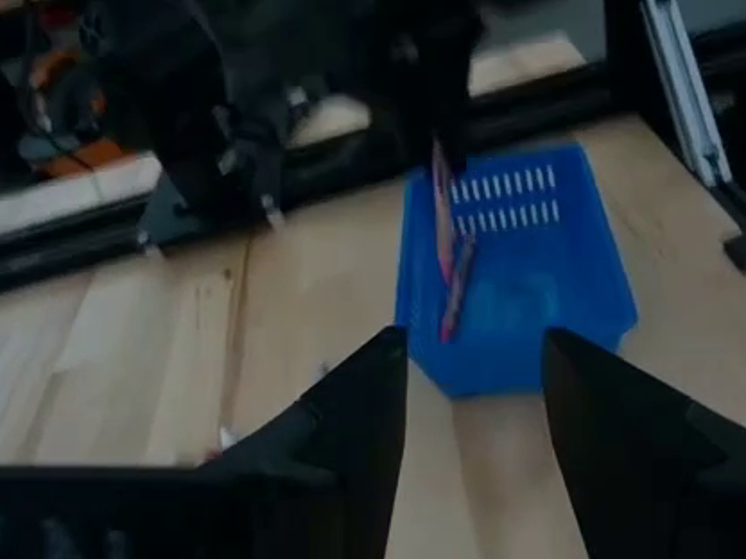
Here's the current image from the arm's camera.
Measured left/right from the fingertips, the blue basket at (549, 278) sits 6.5 cm right.
The distance between the lens and the blue basket is 36.2 cm.
